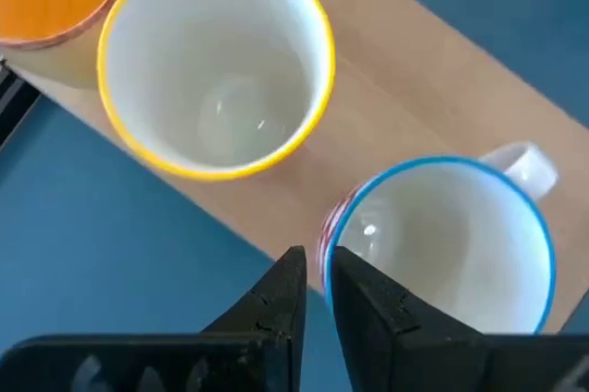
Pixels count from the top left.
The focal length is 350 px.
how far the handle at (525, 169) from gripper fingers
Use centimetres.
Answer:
9.8 cm
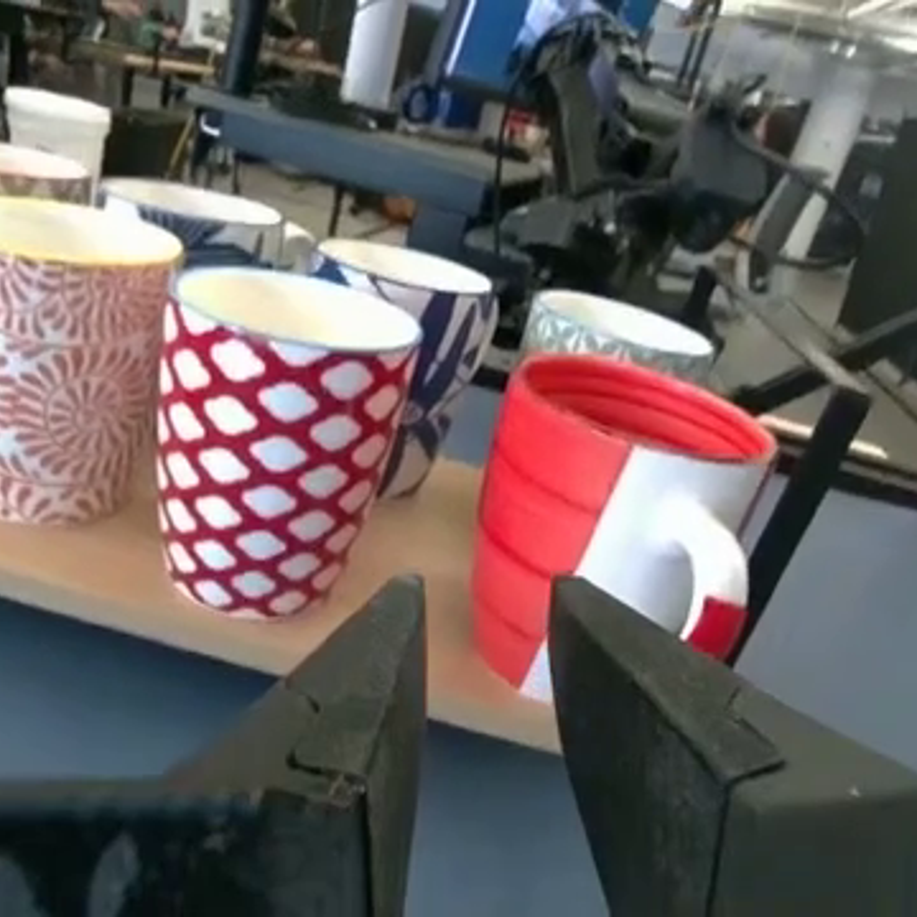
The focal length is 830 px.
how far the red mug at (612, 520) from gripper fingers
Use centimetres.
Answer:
13.5 cm
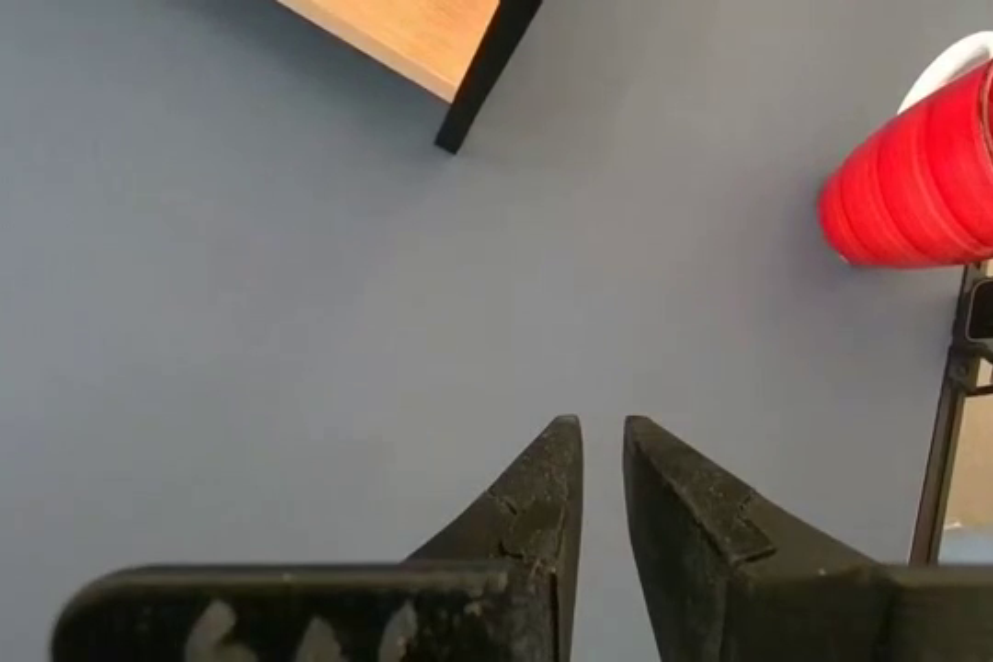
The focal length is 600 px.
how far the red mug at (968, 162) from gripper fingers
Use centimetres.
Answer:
23.2 cm
